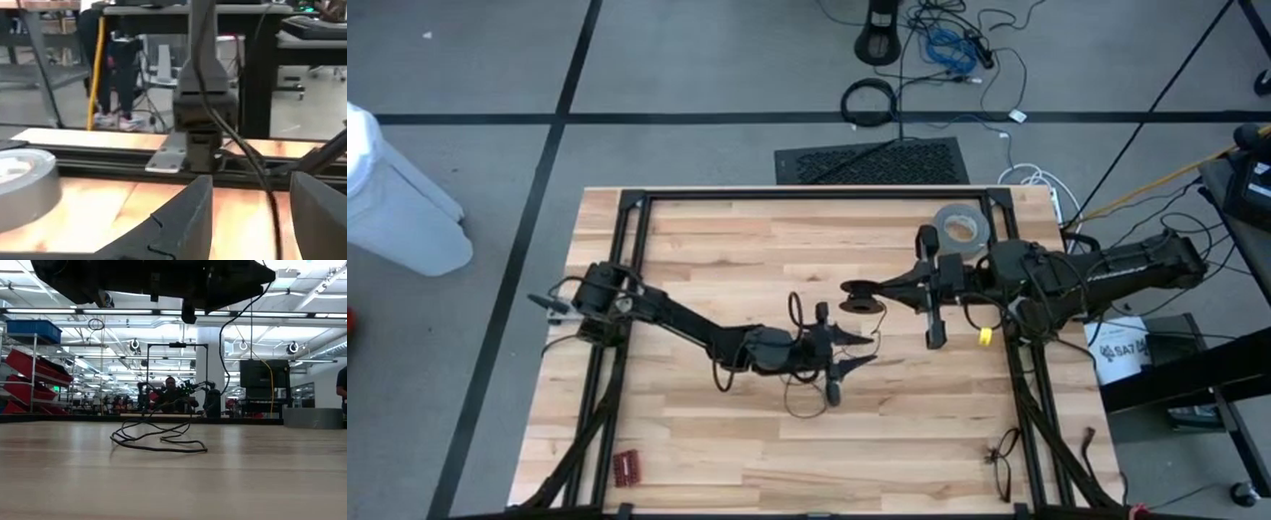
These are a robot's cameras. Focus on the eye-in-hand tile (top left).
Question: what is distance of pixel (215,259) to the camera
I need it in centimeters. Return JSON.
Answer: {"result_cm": 34.2}

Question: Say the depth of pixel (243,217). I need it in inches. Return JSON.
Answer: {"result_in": 15.9}

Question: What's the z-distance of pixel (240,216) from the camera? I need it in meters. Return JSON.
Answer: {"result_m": 0.405}

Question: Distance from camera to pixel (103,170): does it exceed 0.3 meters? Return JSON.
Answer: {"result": true}

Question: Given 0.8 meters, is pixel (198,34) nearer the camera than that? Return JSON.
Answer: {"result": true}

